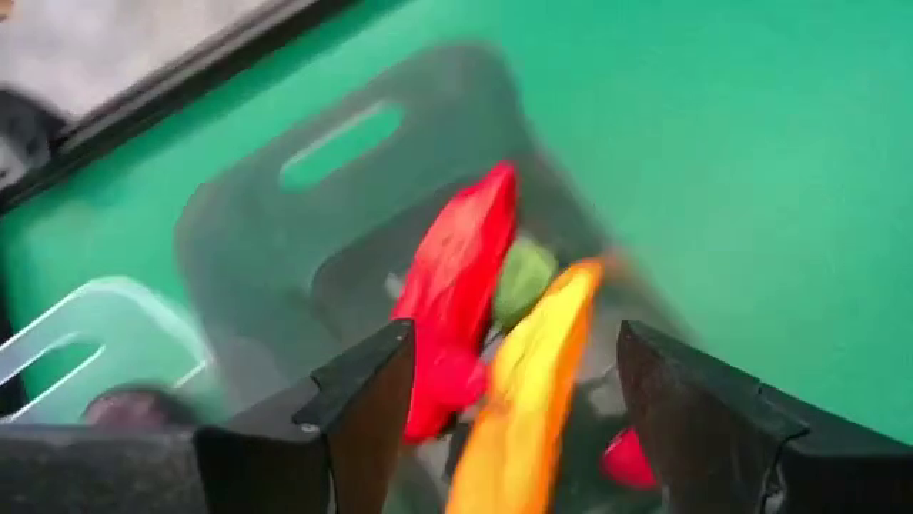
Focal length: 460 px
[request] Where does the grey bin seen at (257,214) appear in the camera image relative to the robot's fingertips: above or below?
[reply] above
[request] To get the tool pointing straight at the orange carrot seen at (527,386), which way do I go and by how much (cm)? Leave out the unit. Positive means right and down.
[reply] 1.1, 3.1
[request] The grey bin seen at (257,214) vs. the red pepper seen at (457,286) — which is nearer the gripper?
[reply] red pepper
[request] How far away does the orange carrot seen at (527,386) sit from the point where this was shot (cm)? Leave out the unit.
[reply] 14.6
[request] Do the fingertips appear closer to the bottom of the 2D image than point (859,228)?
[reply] yes
